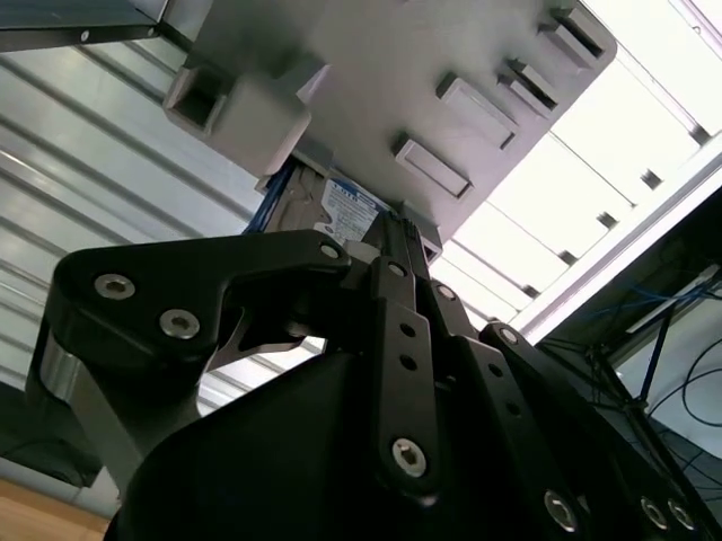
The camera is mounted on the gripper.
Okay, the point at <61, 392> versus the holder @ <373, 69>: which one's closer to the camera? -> The point at <61, 392>.
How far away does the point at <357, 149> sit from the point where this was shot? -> 0.303 m.
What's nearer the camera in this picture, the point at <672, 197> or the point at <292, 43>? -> The point at <292, 43>.
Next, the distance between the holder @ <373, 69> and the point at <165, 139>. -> 0.152 m.
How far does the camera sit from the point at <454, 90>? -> 0.275 m.
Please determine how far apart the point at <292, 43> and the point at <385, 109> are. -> 0.070 m.
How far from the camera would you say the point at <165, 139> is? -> 0.310 m.
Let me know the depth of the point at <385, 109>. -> 0.290 m.
